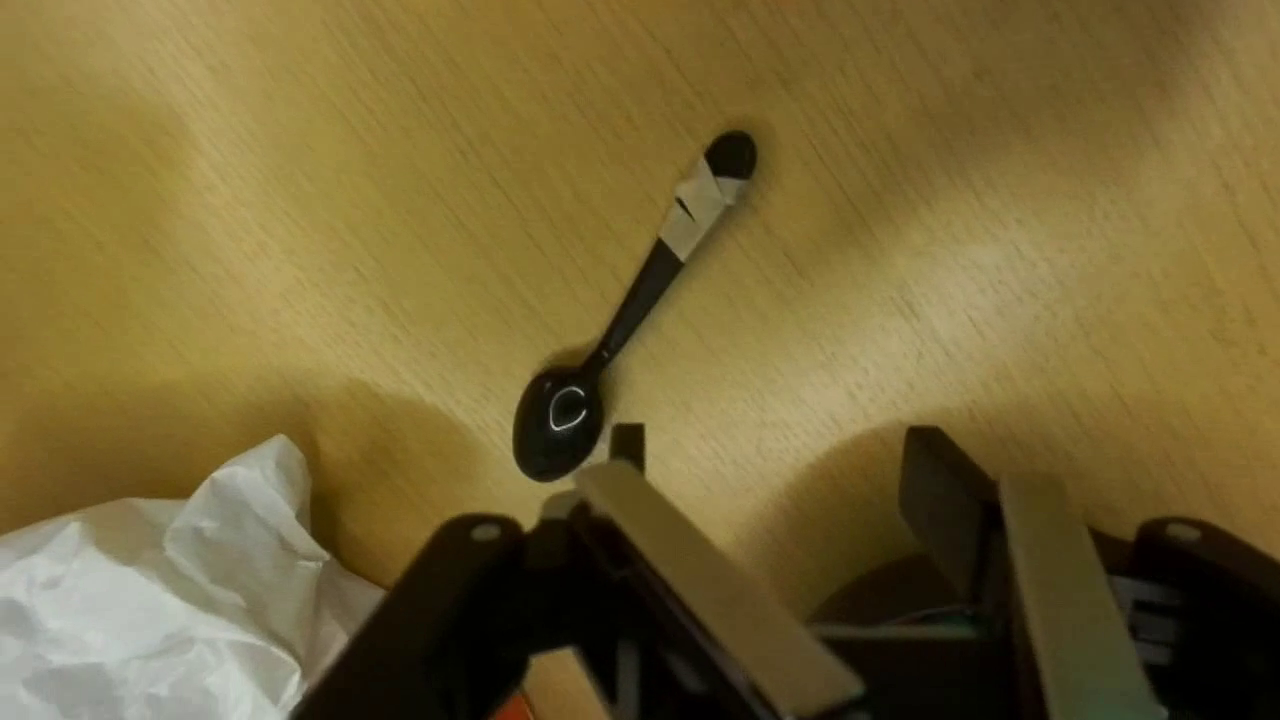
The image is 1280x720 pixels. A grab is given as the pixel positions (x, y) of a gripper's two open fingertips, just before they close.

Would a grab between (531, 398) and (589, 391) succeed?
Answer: No

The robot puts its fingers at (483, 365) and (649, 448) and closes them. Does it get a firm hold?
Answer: Yes

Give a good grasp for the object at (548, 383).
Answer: [[484, 399], [639, 390]]

